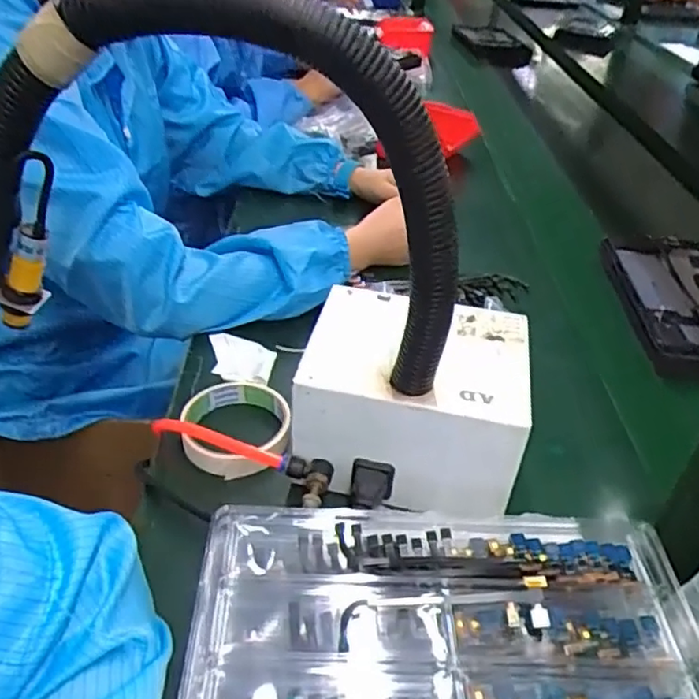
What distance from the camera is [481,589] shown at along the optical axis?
0.360 m

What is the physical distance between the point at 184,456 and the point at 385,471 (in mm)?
164

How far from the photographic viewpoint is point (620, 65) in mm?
2173

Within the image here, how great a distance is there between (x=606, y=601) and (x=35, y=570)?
30.8cm

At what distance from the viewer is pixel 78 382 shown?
0.777 meters

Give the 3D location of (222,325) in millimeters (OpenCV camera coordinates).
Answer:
(-126, -24, 622)

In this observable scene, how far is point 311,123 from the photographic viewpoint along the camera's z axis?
1.022 meters

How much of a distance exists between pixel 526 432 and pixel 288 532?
0.522ft

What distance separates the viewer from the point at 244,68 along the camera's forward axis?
1139 mm

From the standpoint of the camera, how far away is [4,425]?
74.1 cm

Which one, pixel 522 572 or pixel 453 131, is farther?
pixel 453 131

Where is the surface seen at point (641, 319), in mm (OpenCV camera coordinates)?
(304, -31, 658)

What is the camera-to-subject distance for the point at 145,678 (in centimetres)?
30.8

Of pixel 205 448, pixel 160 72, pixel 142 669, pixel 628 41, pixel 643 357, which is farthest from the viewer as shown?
pixel 628 41

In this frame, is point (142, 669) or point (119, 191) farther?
point (119, 191)

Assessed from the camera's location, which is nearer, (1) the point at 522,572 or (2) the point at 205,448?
(1) the point at 522,572

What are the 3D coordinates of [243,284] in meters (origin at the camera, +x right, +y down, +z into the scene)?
(-0.105, -0.064, 0.616)

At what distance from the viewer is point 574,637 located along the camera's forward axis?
14.06 inches

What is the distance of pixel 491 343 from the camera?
46.6 cm

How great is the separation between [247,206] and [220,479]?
1.707 feet

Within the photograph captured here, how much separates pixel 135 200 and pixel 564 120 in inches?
69.66

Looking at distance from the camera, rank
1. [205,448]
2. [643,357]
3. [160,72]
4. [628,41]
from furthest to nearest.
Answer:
[628,41], [160,72], [643,357], [205,448]

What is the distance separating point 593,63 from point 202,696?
2269 millimetres
